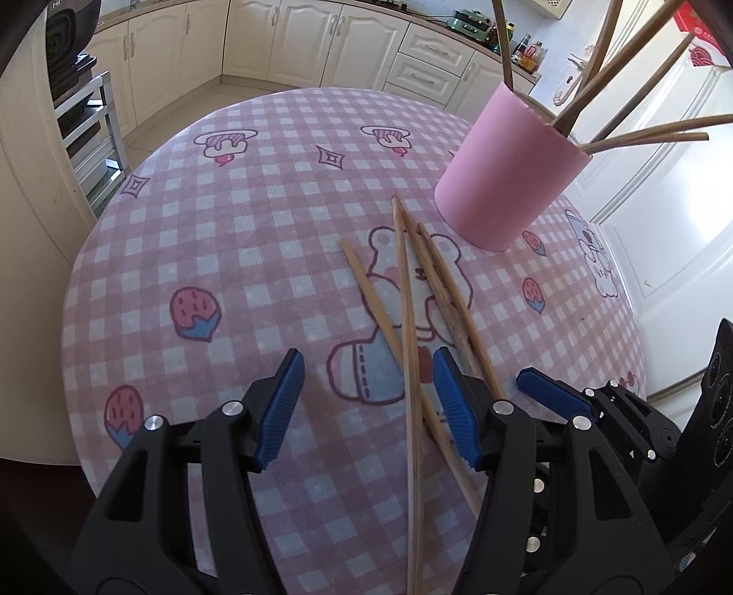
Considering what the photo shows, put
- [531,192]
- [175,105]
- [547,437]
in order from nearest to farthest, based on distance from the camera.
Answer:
[547,437], [531,192], [175,105]

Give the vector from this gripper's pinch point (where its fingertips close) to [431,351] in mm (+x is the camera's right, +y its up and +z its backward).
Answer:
(34, -3, -17)

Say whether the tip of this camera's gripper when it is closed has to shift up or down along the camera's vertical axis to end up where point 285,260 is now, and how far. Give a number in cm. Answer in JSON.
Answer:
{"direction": "up", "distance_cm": 4.6}

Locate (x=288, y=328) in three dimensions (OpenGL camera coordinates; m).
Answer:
(-0.039, -0.022, -0.130)

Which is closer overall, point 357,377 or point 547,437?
point 547,437

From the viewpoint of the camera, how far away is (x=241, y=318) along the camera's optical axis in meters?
0.125

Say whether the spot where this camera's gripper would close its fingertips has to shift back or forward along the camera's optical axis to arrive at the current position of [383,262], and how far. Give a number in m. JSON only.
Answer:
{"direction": "forward", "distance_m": 0.037}

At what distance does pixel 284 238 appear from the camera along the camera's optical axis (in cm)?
15.5

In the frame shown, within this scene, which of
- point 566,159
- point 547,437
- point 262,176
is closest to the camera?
point 547,437

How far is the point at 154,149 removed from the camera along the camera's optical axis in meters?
1.024

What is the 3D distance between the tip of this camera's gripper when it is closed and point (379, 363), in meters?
0.009

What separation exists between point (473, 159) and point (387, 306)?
11.3cm

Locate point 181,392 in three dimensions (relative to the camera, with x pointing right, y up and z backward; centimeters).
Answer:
(-8.3, -4.9, -9.8)

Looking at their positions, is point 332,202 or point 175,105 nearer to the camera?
point 332,202

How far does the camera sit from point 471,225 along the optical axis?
0.633 feet

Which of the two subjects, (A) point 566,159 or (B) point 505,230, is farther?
(B) point 505,230

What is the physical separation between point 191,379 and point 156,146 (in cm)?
158.5

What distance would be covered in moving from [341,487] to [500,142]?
7.97 inches

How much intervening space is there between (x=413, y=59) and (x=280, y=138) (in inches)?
63.72

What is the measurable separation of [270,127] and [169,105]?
5.666 feet

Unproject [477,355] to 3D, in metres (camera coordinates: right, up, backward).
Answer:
(0.063, -0.043, -0.153)

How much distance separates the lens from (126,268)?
114 millimetres

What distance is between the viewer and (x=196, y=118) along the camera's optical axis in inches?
47.99

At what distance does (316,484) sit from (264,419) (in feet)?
0.174

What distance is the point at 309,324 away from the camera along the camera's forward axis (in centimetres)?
13.5

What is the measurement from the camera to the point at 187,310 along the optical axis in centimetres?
11.8

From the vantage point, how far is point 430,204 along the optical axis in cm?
21.2
